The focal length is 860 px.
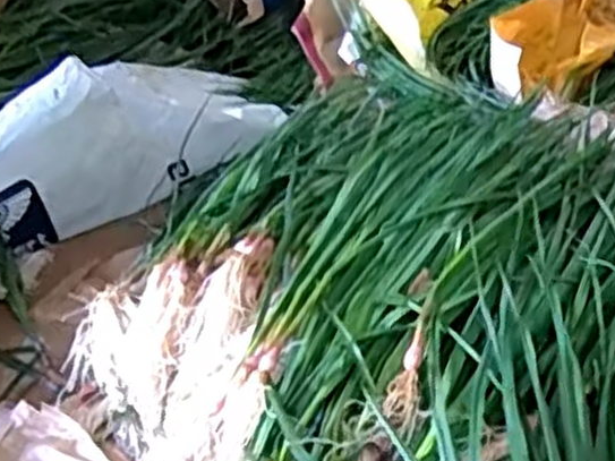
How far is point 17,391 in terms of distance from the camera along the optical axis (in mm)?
1050

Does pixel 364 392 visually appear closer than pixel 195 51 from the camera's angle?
Yes

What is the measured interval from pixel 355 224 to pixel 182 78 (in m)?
0.70

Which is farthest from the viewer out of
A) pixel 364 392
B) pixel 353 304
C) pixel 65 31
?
pixel 65 31

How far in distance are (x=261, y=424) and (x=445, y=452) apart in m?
0.15

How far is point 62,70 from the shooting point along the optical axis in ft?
4.18

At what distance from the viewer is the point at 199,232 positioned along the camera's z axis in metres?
0.95

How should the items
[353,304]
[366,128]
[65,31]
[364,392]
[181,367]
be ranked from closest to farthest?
1. [364,392]
2. [353,304]
3. [181,367]
4. [366,128]
5. [65,31]

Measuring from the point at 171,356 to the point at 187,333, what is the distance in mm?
26

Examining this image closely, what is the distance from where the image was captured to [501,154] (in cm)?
87.5

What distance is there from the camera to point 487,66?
1207 millimetres

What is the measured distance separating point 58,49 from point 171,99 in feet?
0.74

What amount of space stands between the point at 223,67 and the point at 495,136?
0.78 meters

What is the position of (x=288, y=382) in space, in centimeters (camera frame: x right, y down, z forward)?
(-1.5, 12.2, 69.2)

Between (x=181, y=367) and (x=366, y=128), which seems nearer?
(x=181, y=367)

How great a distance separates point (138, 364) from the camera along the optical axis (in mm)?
869

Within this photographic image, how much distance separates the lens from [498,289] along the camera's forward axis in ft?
2.29

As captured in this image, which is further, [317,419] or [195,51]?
[195,51]

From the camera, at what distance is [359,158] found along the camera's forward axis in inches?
38.68

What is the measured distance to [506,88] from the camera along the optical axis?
1148 mm

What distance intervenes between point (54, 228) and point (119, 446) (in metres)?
0.47

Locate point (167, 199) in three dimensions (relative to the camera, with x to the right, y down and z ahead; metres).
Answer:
(-0.212, -0.046, 1.331)

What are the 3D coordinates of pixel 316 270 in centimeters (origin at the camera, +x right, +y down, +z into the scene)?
(0.8, 3.6, 77.5)
